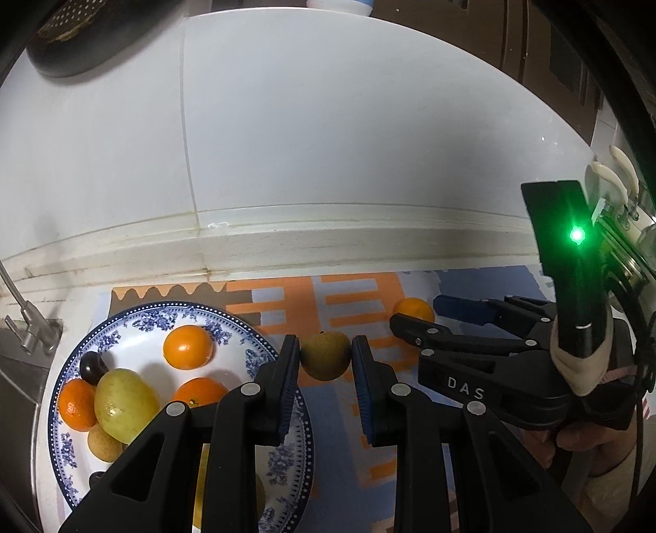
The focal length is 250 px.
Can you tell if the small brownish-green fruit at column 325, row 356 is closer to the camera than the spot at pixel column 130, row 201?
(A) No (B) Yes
B
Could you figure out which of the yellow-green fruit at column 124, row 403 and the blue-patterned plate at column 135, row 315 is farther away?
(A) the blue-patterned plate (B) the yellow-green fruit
A
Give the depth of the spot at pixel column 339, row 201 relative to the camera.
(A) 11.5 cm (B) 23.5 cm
B
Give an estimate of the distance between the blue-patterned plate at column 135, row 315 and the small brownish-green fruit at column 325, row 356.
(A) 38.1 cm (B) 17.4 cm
B
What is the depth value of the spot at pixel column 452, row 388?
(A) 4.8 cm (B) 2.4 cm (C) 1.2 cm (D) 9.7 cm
D
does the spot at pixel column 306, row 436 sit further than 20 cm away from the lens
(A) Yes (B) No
B
